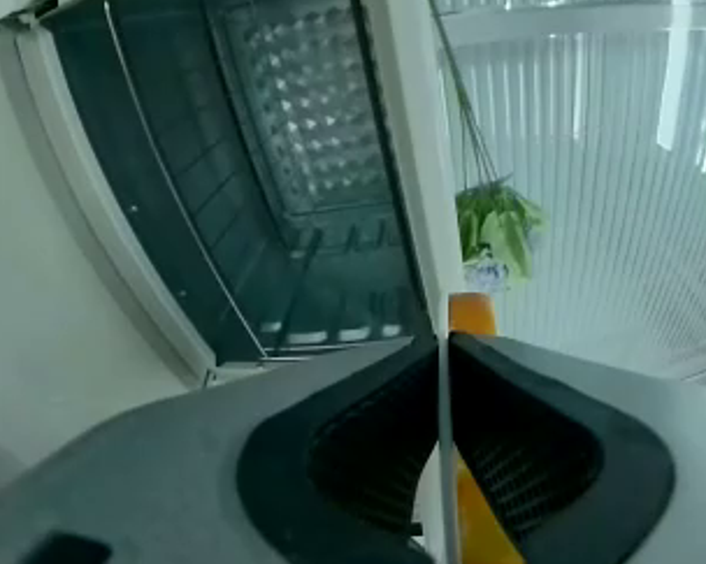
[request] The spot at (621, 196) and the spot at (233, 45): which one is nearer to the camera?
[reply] The spot at (233, 45)
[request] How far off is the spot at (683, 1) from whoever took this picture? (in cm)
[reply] Around 22.0 cm
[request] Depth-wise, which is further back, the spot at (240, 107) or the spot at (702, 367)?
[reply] The spot at (702, 367)
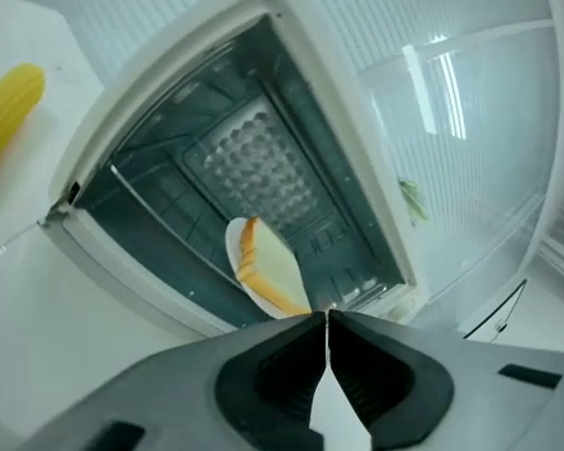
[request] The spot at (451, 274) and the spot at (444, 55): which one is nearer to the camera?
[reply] The spot at (444, 55)
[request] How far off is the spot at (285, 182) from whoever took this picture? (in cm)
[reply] Around 39.7 cm
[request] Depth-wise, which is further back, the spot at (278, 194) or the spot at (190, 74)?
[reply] The spot at (278, 194)
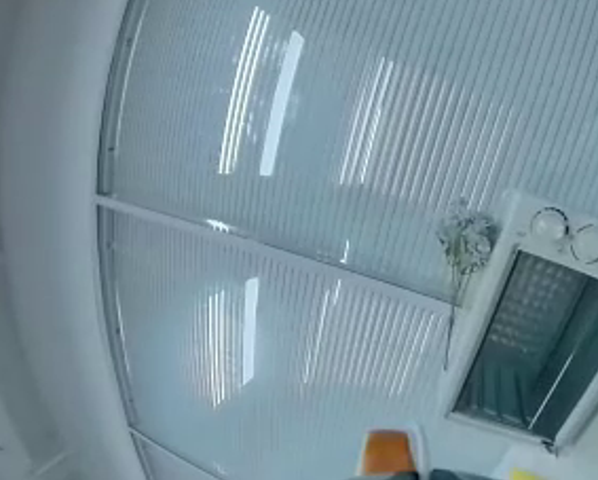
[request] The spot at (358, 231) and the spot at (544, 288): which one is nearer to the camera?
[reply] The spot at (544, 288)
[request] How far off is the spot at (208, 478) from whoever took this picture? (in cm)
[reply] Around 132.5 cm
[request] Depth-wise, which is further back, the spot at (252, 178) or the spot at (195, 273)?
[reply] The spot at (195, 273)
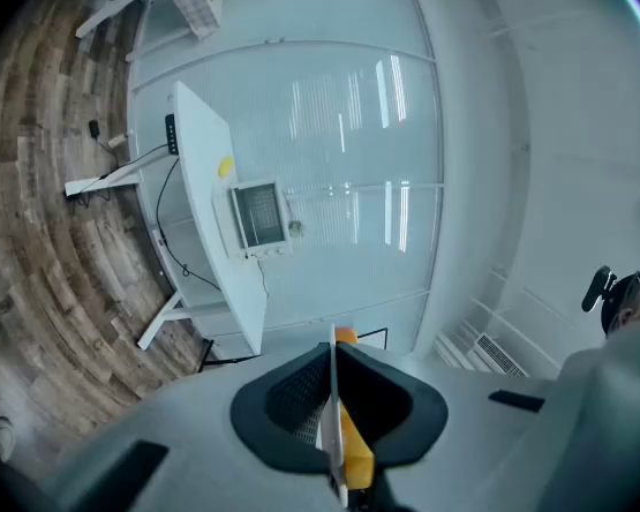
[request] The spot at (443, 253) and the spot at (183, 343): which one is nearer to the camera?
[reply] The spot at (183, 343)
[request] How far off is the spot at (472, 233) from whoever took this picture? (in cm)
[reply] Around 151.1 cm
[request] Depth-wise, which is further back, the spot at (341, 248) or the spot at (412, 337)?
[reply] The spot at (412, 337)
